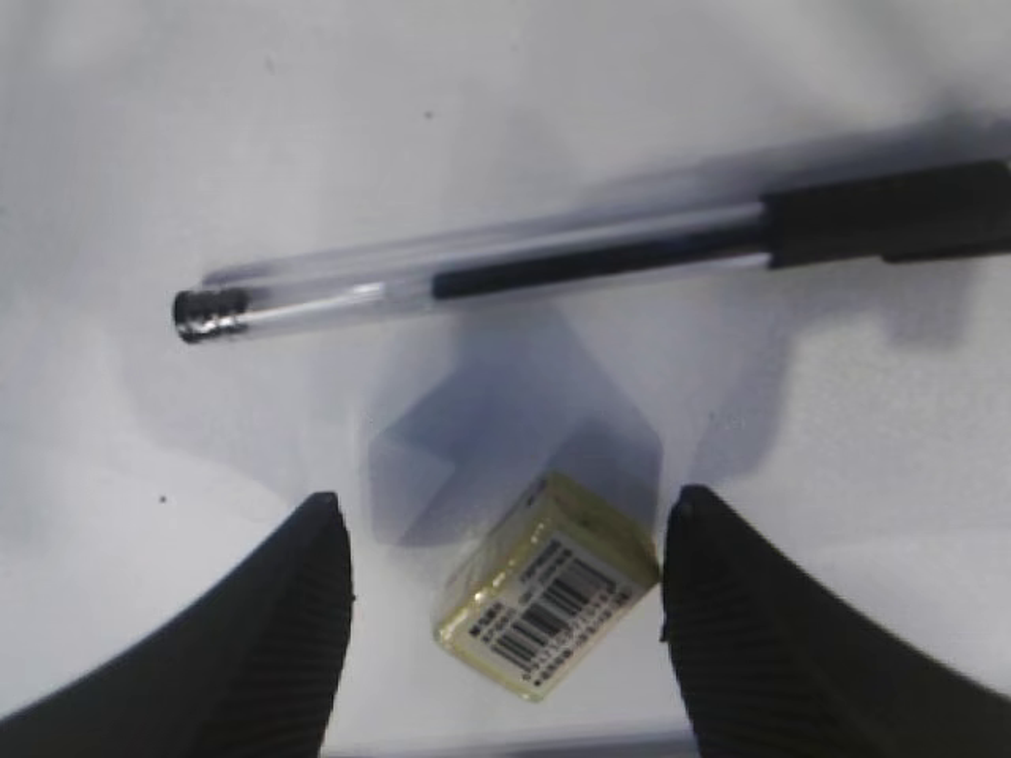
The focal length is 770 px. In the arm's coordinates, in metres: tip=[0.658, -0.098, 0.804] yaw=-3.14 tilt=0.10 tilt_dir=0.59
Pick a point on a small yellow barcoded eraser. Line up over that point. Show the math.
Small yellow barcoded eraser: at (548, 607)
Spot straight below the gripper: (501, 510)
Offset right in the picture ~ 0.008 m
Offset up in the picture ~ -0.012 m
Picture right, in the arm's axes = (cos(yaw), sin(yaw)) = (cos(-3.14), sin(-3.14)) = (-1.000, -0.002)
Picture up, in the arm's axes = (-sin(yaw), cos(yaw)) = (0.002, -1.000)
Move = offset right * picture right + offset up * picture up = 0.008 * (-1.000, -0.002) + (-0.012) * (0.002, -1.000) = (-0.008, 0.012) m
Goal = tip + move = (0.658, -0.098) + (-0.008, 0.012) = (0.650, -0.086) m
Length of the move = sqrt((-0.008)**2 + 0.012**2) = 0.014 m
Lined up to begin with (within 0.02 m)? 0.014 < 0.02, so yes
